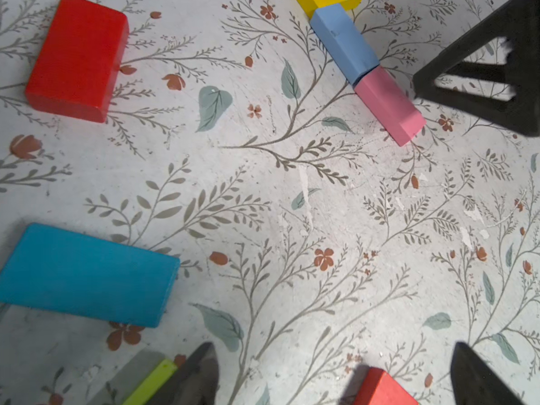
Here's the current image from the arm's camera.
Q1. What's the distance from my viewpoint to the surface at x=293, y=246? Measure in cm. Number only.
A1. 18.9

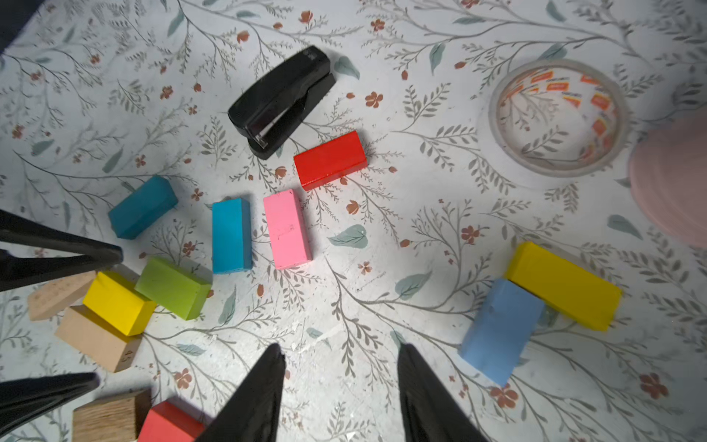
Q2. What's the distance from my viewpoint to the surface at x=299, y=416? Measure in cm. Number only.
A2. 19.0

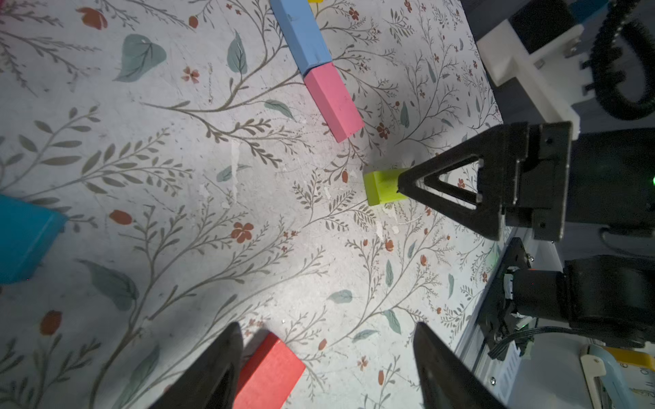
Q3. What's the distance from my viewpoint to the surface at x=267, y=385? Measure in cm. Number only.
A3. 13.5

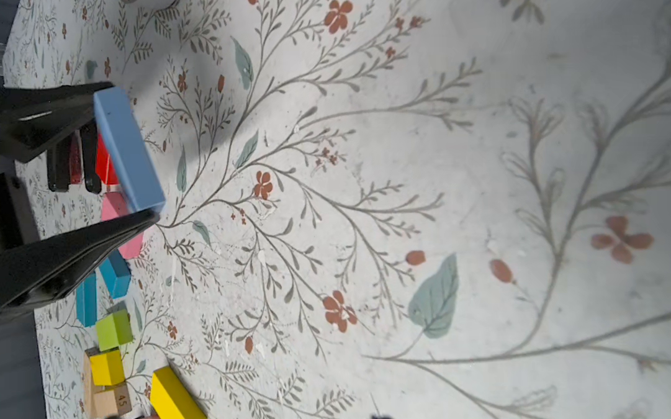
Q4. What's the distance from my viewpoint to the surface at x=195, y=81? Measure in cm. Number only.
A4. 26.6

